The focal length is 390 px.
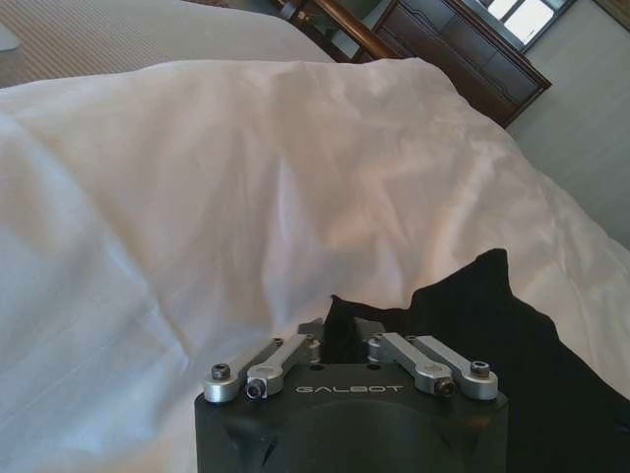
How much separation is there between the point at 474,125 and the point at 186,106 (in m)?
1.001

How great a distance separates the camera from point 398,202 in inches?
15.01

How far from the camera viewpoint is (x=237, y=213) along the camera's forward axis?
0.202 metres

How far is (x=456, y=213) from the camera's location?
0.466 meters

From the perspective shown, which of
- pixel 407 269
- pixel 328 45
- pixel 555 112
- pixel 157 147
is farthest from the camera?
pixel 328 45

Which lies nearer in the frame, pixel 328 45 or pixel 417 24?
pixel 417 24

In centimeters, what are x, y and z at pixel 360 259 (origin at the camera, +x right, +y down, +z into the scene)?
(3.1, 1.2, 27.3)

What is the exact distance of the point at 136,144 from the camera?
173 mm

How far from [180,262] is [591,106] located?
11.422 feet

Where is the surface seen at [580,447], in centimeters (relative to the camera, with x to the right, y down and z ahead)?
(18.3, 14.2, 26.7)

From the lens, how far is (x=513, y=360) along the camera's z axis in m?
0.269

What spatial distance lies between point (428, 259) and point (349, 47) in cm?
325.5

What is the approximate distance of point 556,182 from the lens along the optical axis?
3.077m

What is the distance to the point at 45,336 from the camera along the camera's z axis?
0.129 metres

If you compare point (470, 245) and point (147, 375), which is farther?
point (470, 245)

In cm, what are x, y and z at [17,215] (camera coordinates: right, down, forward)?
(-10.0, -0.9, 12.9)

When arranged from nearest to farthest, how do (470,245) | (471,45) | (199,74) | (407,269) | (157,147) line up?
(157,147) → (199,74) → (407,269) → (470,245) → (471,45)

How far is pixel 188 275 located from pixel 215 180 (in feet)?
0.172

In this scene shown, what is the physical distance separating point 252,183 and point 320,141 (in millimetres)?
131

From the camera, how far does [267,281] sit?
0.674 ft

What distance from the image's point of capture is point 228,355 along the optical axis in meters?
0.180

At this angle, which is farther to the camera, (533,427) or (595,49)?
(595,49)

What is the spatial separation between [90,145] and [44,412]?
0.330 feet
